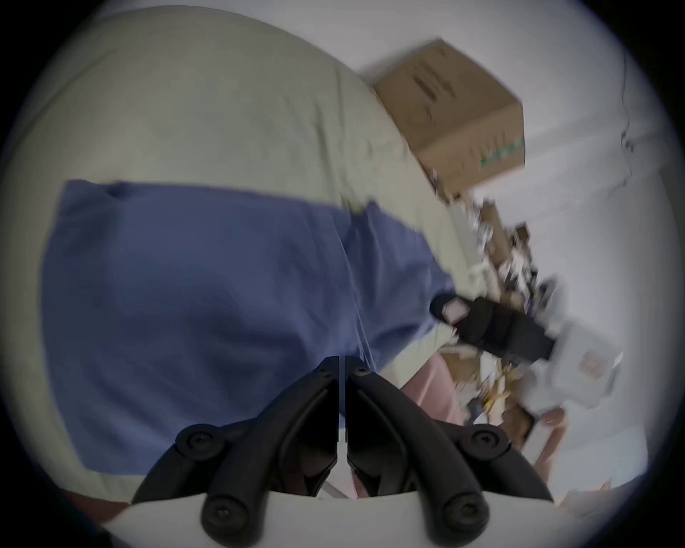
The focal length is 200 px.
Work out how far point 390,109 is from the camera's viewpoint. 686 millimetres from the camera.
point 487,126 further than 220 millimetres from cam Yes
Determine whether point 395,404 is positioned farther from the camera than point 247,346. No
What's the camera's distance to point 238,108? About 154 millimetres.
